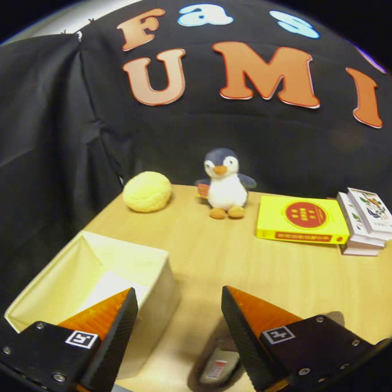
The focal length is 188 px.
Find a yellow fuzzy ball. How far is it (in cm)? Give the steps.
Position in the image: (147, 192)
Endpoints: (123, 192), (172, 192)
Span in pixels = 172 - 123 = 49 px
True span: about 16.0 cm
Depth = focal length * true span / span in pixels = 188 * 16.0 / 49 = 61.4 cm
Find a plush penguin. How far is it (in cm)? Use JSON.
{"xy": [225, 183], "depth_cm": 52.5}
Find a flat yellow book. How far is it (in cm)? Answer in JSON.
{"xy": [301, 220], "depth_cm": 42.0}
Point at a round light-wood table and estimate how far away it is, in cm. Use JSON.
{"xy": [290, 275], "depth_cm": 34.8}
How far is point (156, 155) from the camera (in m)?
0.87
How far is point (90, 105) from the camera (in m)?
0.74
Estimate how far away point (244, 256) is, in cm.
42.4
